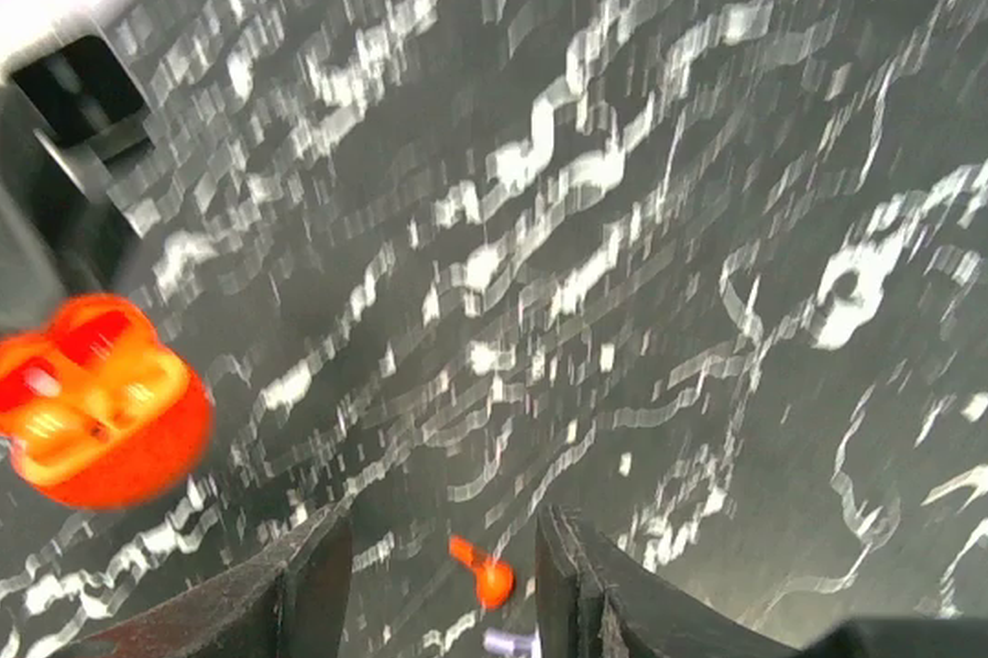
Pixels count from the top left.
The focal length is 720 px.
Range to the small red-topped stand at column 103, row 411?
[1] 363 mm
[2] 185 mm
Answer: 2
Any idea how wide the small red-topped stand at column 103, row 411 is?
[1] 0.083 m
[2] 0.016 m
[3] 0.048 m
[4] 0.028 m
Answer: 3
